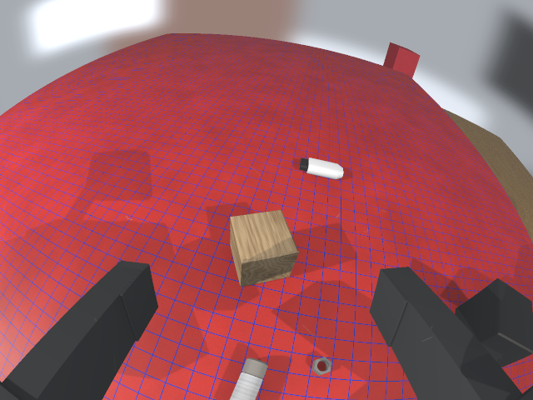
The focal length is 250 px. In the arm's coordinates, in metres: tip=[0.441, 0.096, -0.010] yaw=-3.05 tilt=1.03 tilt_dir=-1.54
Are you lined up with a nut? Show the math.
Nut: pixel (326, 363)
Spot straight below the gripper: (253, 331)
Offset right in the picture ≈ 0.042 m
Offset up in the picture ≈ -0.021 m
Picture right, in the arm's axes = (cos(yaw), sin(yaw)) = (cos(-3.05), sin(-3.05)) = (-0.996, -0.091)
Picture up, in the arm's axes = (-sin(yaw), cos(yaw)) = (0.091, -0.996)
Move = offset right * picture right + offset up * picture up = 0.042 * (-0.996, -0.091) + (-0.021) * (0.091, -0.996) = (-0.044, 0.017) m
Goal = tip + move = (0.441, 0.096) + (-0.044, 0.017) = (0.397, 0.113) m
Distance to move = sqrt((-0.044)^2 + 0.017^2) = 0.047 m
Lined up (within 0.02 m)? 0.047 >= 0.02, so no
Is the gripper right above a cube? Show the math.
Cube: pixel (261, 247)
Spot straight below the gripper: (253, 331)
Offset right in the picture ≈ 0.001 m
Offset up in the picture ≈ 0.039 m
Picture right, in the arm's axes = (cos(yaw), sin(yaw)) = (cos(-3.05), sin(-3.05)) = (-0.996, -0.091)
Picture up, in the arm's axes = (-sin(yaw), cos(yaw)) = (0.091, -0.996)
Move = offset right * picture right + offset up * picture up = 0.001 * (-0.996, -0.091) + 0.039 * (0.091, -0.996) = (0.003, -0.039) m
Goal = tip + move = (0.441, 0.096) + (0.003, -0.039) = (0.444, 0.057) m
Distance to move = sqrt(0.003^2 + (-0.039)^2) = 0.039 m
Lined up (within 0.02 m)? 0.039 >= 0.02, so no
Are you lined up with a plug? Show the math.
Plug: pixel (321, 168)
Spot straight below the gripper: (253, 331)
Offset right in the picture ≈ 0.058 m
Offset up in the picture ≈ 0.146 m
Picture right, in the arm's axes = (cos(yaw), sin(yaw)) = (cos(-3.05), sin(-3.05)) = (-0.996, -0.091)
Picture up, in the arm's axes = (-sin(yaw), cos(yaw)) = (0.091, -0.996)
Move = offset right * picture right + offset up * picture up = 0.058 * (-0.996, -0.091) + 0.146 * (0.091, -0.996) = (-0.044, -0.151) m
Goal = tip + move = (0.441, 0.096) + (-0.044, -0.151) = (0.397, -0.055) m
Distance to move = sqrt((-0.044)^2 + (-0.151)^2) = 0.157 m
Lined up (within 0.02 m)? 0.157 >= 0.02, so no
